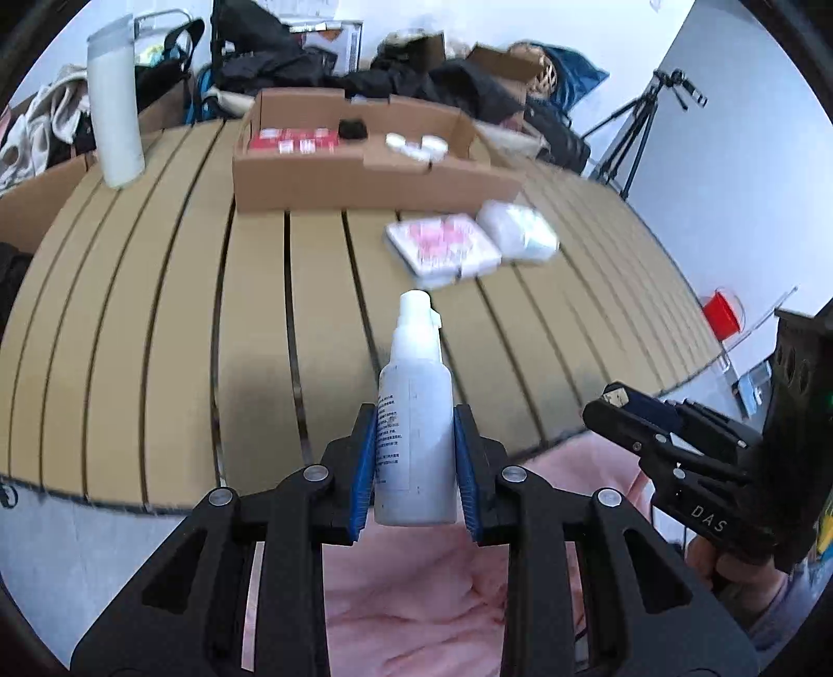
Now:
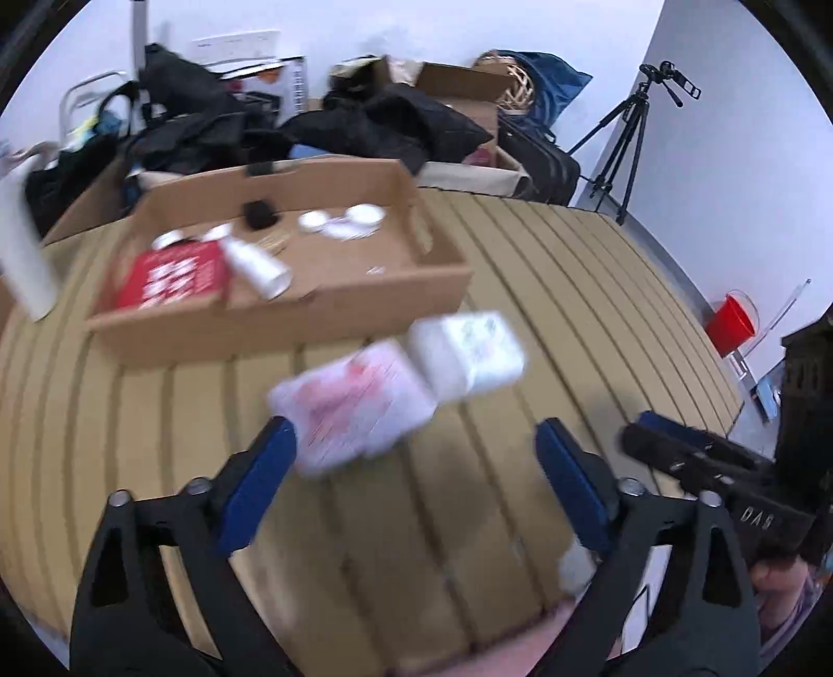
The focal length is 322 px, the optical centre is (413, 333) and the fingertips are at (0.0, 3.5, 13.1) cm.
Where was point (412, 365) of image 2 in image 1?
[482, 229]
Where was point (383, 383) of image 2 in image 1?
[465, 235]
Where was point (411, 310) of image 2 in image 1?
[482, 195]
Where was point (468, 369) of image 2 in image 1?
[524, 233]
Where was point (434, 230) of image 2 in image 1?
[493, 156]
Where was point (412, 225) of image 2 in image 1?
[471, 154]
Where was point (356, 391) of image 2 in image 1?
[449, 235]
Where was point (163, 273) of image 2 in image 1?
[289, 143]
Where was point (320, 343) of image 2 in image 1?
[412, 212]
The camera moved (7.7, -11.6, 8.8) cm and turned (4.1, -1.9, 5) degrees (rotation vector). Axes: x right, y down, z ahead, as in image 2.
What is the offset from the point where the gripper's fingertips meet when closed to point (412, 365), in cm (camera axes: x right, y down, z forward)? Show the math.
Same point in image 1: (482, 229)
Lens distortion: small
With the camera's turn undone = (482, 229) rotated by (-4.1, 1.9, -5) degrees = (483, 247)
Shift in y = 247 - 365 = -118 px
Pixels from centre = 247 - 333 = -86 px
Depth = (focal length · move down - pixels from centre · move ahead) / shift = (322 · (-11.6) - (-86) · 8.8) / (-118) = (-3735.2 - (-756.8)) / (-118) = -2978.4 / (-118) = 25.2 cm
Right of the camera = (x - centre x) · depth / focal length = (412 - 413) · 25.2 / 322 = -0.1 cm
Down from the camera = (y - centre y) · depth / focal length = (365 - 333) · 25.2 / 322 = 2.5 cm
Offset = (right, down, depth) - fingertips = (-0.1, 2.5, 25.2) - (0.0, 3.5, 13.1) = (-0.1, -1.0, 12.1) cm
Is that point where the fingertips would close? no
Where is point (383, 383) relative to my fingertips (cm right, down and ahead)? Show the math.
Same point in image 1: (465, 235)
Lens distortion: small
With the camera's turn undone = (465, 235) rotated by (-4.1, 1.9, -5) degrees = (467, 255)
Shift in y = 255 - 383 = -128 px
Pixels from centre = 255 - 333 = -78 px
Depth = (focal length · move down - pixels from centre · move ahead) / shift = (322 · (-11.6) - (-78) · 8.8) / (-128) = (-3735.2 - (-686.4)) / (-128) = -3048.8 / (-128) = 23.8 cm
Right of the camera = (x - centre x) · depth / focal length = (383 - 413) · 23.8 / 322 = -2.2 cm
Down from the camera = (y - centre y) · depth / focal length = (383 - 333) · 23.8 / 322 = 3.7 cm
Offset = (right, down, depth) - fingertips = (-2.2, 3.7, 23.8) - (0.0, 3.5, 13.1) = (-2.2, 0.2, 10.7) cm
Is that point where the fingertips would close? no
